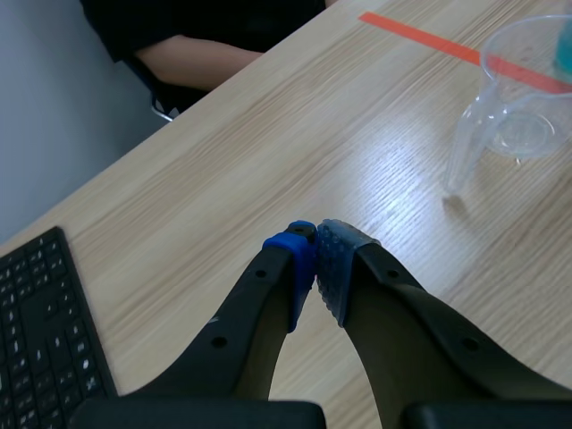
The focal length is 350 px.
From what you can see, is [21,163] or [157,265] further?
[21,163]

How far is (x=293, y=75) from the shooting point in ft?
1.537

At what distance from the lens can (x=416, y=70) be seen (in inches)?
16.38

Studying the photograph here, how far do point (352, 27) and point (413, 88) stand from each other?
0.520ft

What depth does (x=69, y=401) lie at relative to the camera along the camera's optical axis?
29.9cm

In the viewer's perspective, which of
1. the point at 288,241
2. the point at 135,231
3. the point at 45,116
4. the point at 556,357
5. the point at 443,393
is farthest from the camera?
the point at 45,116

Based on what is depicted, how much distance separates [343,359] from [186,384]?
0.242m

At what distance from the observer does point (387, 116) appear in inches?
15.37

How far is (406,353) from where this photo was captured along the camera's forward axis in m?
0.073

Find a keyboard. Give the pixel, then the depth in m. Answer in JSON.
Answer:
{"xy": [45, 332], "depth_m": 0.344}

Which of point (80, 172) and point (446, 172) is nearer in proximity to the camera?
point (446, 172)

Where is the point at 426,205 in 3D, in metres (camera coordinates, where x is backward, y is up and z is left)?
(-0.324, 0.016, -0.127)

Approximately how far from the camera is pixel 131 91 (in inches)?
28.06

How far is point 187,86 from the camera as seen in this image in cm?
63.1

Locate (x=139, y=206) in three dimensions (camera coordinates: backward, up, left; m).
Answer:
(-0.417, 0.020, 0.177)

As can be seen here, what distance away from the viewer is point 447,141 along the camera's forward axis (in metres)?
0.353

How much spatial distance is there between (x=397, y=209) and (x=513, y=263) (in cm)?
10.3

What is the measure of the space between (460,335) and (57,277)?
0.423 metres
